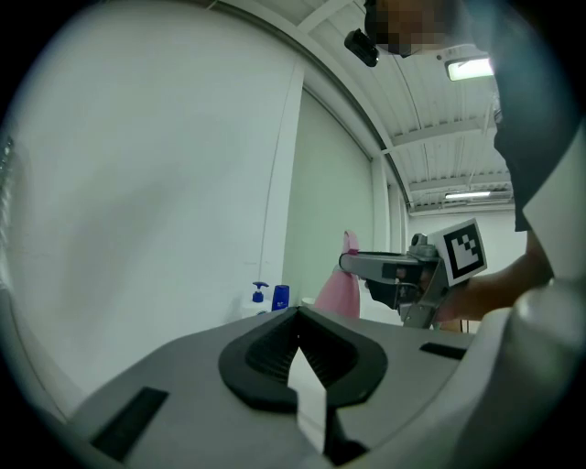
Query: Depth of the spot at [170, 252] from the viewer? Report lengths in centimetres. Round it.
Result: About 28 centimetres.
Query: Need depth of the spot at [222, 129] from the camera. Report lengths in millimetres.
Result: About 366 millimetres.
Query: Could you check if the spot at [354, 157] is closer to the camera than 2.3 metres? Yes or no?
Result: Yes.
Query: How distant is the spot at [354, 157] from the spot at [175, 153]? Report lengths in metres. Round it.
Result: About 1.73 metres.
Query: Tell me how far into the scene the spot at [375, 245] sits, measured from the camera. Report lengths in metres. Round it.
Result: About 1.67 metres.
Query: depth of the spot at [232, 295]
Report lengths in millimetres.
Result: About 380 millimetres.
